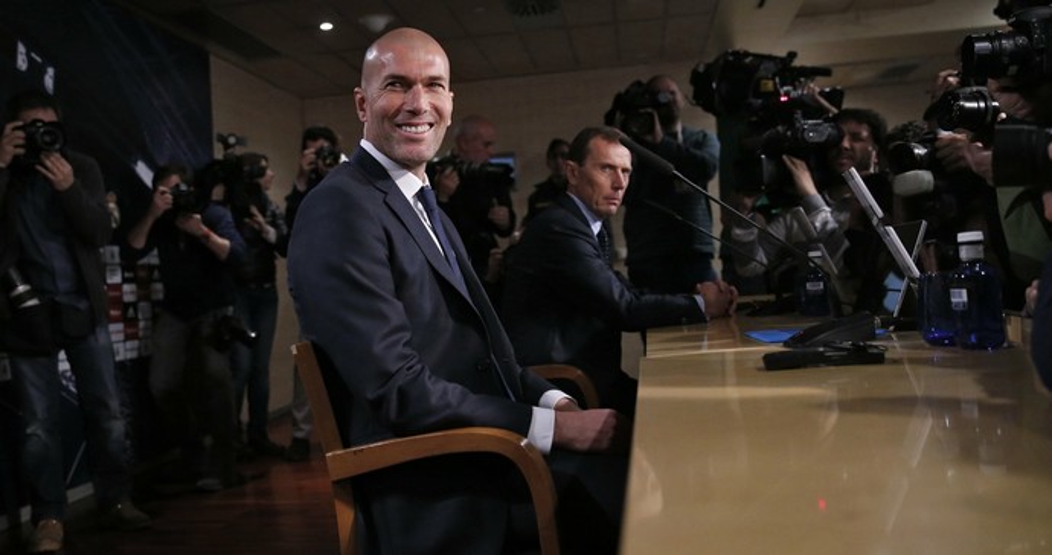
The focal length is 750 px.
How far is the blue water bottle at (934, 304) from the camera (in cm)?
142.2
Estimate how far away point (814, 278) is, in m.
2.160
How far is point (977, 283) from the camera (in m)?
1.359
